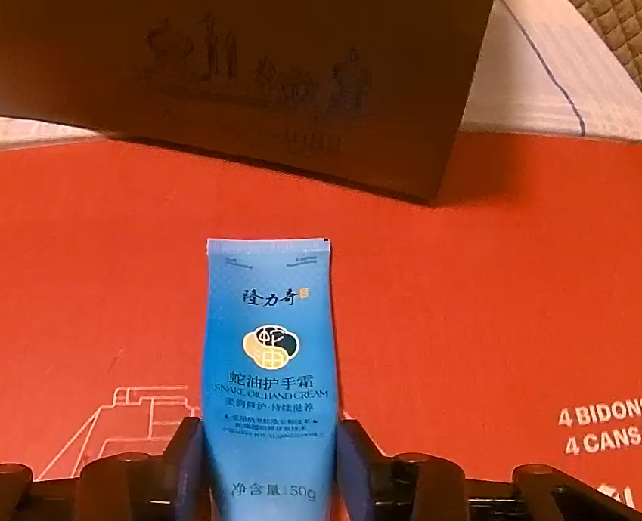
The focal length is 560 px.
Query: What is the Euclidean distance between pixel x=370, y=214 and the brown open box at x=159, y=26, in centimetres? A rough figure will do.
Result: 11
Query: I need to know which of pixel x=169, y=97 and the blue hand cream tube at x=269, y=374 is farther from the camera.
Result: pixel x=169, y=97
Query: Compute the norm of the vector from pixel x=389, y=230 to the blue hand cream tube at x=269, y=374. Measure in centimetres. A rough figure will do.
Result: 10
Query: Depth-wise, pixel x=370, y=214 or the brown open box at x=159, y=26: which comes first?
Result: brown open box at x=159, y=26
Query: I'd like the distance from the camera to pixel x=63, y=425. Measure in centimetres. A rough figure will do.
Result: 16
